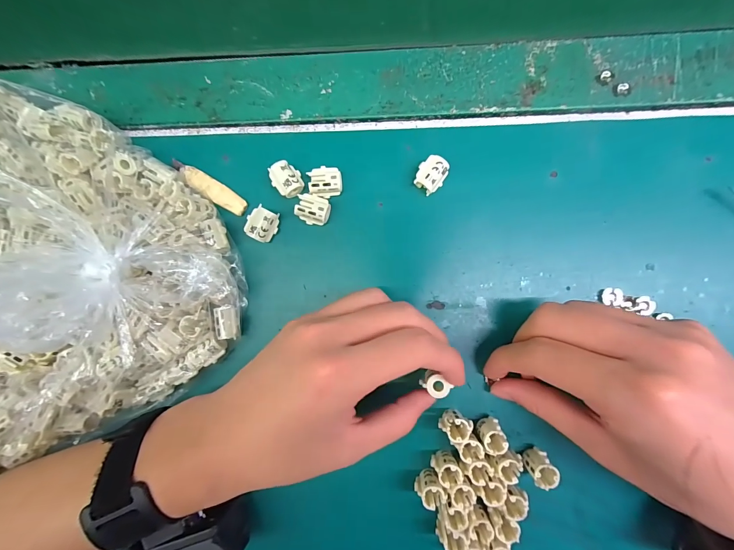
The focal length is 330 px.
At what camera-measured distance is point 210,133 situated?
0.781 feet

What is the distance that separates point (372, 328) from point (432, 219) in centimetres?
9.9

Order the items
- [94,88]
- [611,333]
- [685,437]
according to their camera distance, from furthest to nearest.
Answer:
[94,88] > [611,333] > [685,437]

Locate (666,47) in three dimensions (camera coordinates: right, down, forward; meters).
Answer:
(0.199, -0.151, 0.218)

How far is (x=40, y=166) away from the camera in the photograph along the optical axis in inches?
8.67

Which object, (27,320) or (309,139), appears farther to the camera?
(309,139)

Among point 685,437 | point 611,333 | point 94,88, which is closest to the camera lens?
point 685,437

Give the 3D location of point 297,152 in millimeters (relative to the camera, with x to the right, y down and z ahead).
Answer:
(-49, -86, 233)

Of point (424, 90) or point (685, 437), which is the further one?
point (424, 90)

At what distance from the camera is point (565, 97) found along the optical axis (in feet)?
0.729

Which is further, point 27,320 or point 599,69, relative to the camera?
point 599,69

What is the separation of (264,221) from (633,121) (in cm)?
25.8

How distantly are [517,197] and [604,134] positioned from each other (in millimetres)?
72

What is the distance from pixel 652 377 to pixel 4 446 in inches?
14.74

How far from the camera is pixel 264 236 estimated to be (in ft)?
0.735

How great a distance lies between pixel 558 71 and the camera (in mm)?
223

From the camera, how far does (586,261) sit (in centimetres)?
22.1

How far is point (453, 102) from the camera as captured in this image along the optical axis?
0.749 feet

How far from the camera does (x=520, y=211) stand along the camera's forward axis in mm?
225

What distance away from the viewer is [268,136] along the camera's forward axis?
237mm

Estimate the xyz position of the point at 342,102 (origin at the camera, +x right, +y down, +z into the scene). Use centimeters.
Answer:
(-1.7, -12.2, 23.3)

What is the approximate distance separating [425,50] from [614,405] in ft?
0.786

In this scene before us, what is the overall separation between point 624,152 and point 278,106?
0.787ft
